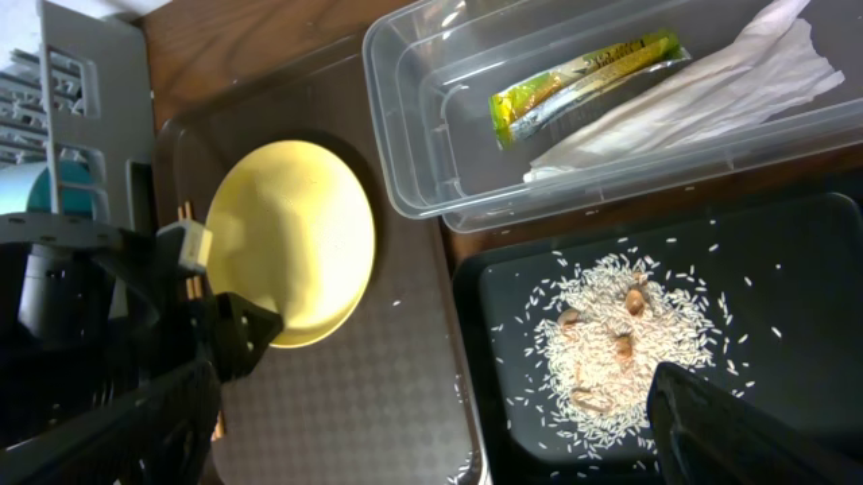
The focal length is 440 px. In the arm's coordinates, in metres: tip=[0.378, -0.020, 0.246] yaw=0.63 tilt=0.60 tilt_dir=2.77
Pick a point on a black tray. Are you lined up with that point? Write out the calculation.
Black tray: at (798, 233)
Where the gripper would land, going straight down: (542, 308)
Offset right in the picture ≈ 0.160 m
Offset up in the picture ≈ 0.053 m
Picture right, in the arm's axes = (cos(yaw), sin(yaw)) = (cos(0.63), sin(0.63)) = (0.808, 0.589)
Picture up, in the arm's axes = (-sin(yaw), cos(yaw)) = (-0.589, 0.808)
Move = offset right × picture right + offset up × picture up = 0.160 × (0.808, 0.589) + 0.053 × (-0.589, 0.808) = (0.098, 0.137) m
Target = tip + move = (0.378, -0.020) + (0.098, 0.137) = (0.476, 0.117) m
Distance to move = √(0.098² + 0.137²) = 0.168 m
Lined up (within 0.02 m)? 0.168 ≥ 0.02, so no
